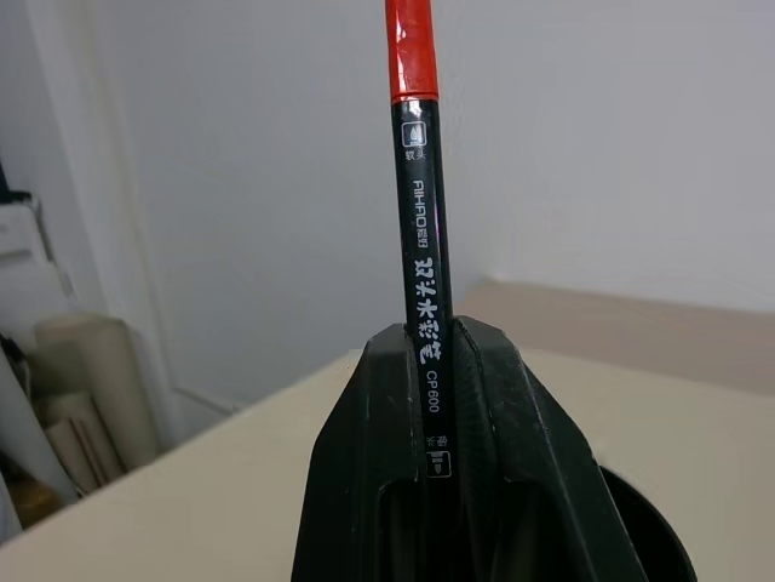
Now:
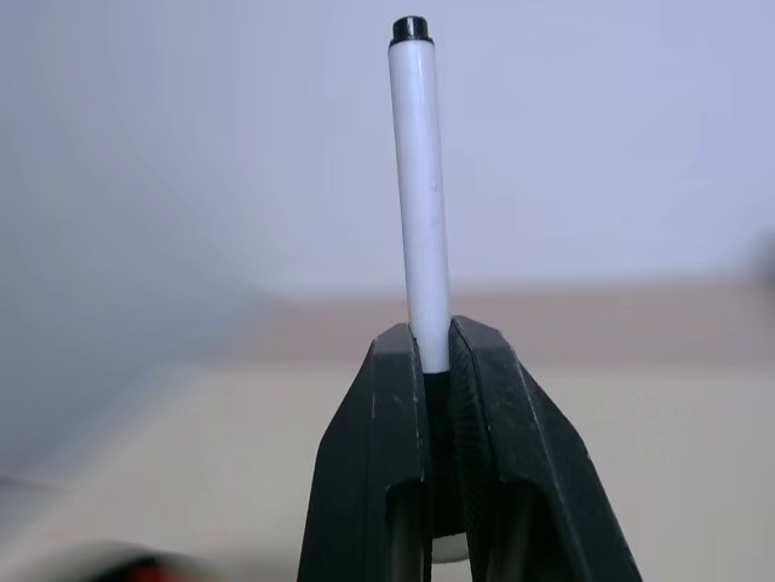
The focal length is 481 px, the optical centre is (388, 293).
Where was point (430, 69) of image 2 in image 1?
moved
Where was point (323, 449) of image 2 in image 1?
on the gripper
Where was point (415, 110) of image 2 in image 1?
moved
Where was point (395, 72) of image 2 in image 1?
moved
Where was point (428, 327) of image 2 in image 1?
moved
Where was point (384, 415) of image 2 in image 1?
on the gripper
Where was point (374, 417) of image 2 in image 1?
on the gripper
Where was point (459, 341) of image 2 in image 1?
on the gripper
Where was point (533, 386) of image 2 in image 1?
on the gripper
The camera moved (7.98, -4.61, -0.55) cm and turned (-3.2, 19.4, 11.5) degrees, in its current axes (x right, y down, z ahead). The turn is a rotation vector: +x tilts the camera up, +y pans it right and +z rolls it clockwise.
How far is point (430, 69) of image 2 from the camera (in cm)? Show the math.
In image 1: it moved, so can't triangulate
Estimated depth ~ 8.7 cm
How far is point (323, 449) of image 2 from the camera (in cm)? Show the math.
In image 1: it moves with the camera, so can't triangulate
Estimated depth ~ 6.6 cm
